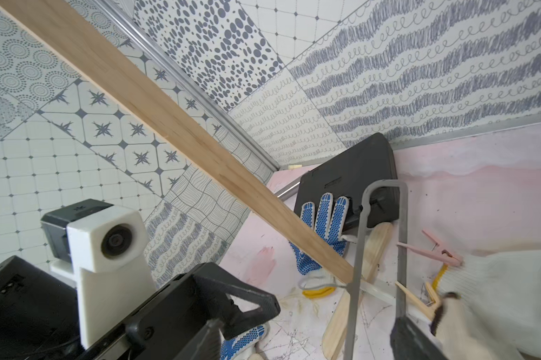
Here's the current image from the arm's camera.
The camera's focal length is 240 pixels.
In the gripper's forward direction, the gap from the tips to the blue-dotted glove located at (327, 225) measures 32 cm.
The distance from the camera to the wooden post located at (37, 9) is 14 cm.
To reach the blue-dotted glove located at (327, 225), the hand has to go right.
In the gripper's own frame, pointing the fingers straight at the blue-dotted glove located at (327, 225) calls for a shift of 4 cm to the right and 16 cm down.
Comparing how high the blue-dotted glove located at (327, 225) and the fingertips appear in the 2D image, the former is higher.
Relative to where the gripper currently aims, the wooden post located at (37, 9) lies 16 cm to the left and 12 cm up.
